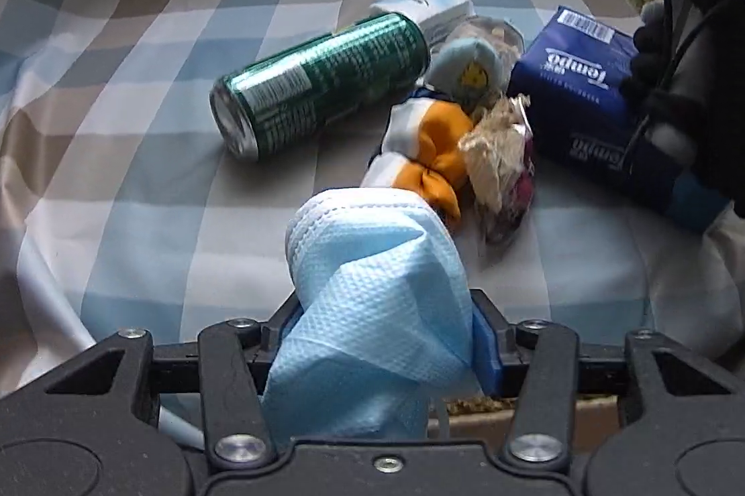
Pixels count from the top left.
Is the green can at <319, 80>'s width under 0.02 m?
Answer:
no
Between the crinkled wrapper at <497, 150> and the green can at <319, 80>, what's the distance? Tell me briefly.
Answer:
The distance is about 0.117 m.
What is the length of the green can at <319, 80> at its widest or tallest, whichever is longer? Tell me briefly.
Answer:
My estimate is 0.145 m.
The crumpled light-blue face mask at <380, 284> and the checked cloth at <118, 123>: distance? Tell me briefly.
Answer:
I'd say 0.298 m.
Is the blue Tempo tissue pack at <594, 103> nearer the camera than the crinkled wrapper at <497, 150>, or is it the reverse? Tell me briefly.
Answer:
That would be the crinkled wrapper.
